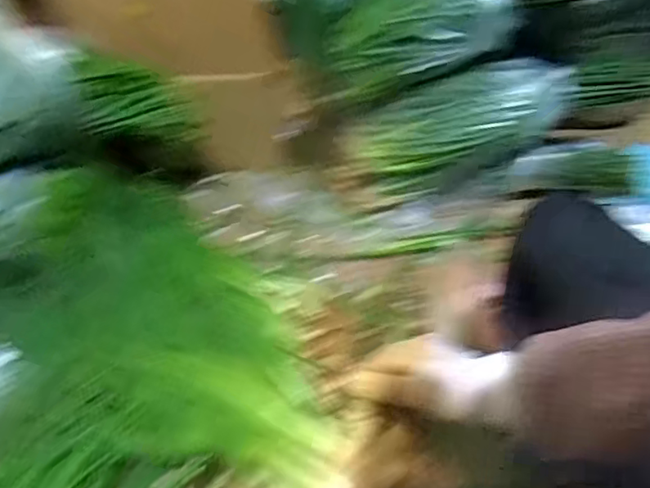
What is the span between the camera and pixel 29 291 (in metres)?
0.886

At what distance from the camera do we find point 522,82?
34.71 inches

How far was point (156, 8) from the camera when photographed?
948 mm

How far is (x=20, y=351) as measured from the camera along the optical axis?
0.902 m

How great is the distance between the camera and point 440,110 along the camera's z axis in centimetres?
92.5

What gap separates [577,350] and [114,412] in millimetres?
407

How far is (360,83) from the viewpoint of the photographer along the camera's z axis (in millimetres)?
940

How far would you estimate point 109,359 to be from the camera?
96.4 centimetres

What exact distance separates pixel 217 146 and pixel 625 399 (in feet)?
3.008

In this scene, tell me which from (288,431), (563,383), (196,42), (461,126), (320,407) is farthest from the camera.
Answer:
(196,42)

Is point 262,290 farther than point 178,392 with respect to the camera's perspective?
Yes

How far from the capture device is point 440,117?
927 millimetres

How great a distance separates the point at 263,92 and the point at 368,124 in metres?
0.209

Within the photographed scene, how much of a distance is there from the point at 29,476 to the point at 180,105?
0.612 meters

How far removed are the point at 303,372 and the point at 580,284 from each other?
0.442m

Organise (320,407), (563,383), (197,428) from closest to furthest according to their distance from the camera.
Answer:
(563,383), (197,428), (320,407)

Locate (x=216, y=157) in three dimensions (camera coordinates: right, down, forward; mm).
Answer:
(-212, -170, 1173)

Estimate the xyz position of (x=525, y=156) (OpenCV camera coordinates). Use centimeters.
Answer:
(33.4, -14.5, 96.7)

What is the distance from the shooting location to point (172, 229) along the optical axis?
1077mm

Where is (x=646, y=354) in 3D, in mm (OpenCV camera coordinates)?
(214, 73, 390)

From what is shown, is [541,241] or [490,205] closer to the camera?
[541,241]

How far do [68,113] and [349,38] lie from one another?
435 millimetres
